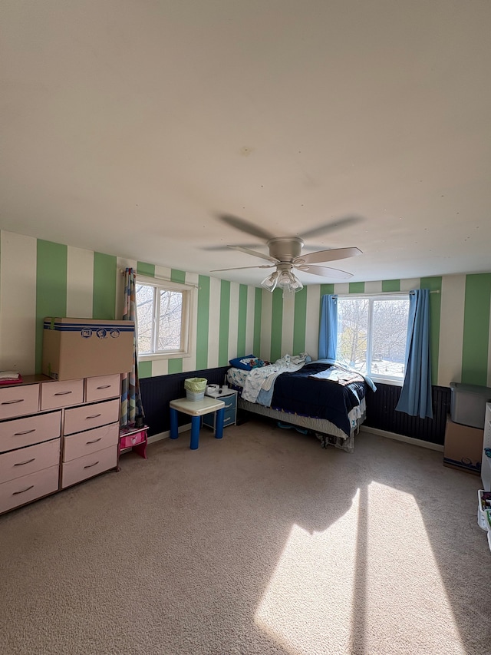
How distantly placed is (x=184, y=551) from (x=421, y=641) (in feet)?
4.89

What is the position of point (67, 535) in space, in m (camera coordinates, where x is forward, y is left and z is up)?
(2.14, 1.37, -1.59)

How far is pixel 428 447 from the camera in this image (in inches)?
154

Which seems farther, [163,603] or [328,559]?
[328,559]

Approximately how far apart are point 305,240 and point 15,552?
127 inches

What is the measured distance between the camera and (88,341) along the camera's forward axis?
2.68m

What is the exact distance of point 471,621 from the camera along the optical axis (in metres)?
1.62

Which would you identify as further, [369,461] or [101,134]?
[369,461]

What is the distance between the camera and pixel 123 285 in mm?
3387

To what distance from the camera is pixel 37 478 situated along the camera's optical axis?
2.44 meters

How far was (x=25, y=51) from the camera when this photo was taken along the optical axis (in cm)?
81

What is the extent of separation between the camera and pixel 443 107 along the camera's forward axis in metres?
0.95

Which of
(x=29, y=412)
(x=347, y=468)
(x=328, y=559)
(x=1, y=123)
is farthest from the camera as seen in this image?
(x=347, y=468)

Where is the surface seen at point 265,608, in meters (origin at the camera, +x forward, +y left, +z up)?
(1.64, -0.12, -1.65)

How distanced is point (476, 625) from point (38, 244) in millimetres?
4336

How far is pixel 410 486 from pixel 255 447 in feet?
5.89

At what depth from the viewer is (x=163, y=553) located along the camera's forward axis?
2.01 meters

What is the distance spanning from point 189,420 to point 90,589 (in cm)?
259

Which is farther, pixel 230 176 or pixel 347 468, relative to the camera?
pixel 347 468

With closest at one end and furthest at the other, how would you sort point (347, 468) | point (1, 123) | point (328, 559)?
point (1, 123) → point (328, 559) → point (347, 468)

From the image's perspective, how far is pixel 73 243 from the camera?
2820 mm

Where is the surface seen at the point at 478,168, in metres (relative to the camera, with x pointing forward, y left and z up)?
(1.29, -1.08, 0.73)

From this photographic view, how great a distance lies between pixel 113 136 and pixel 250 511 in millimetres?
2838
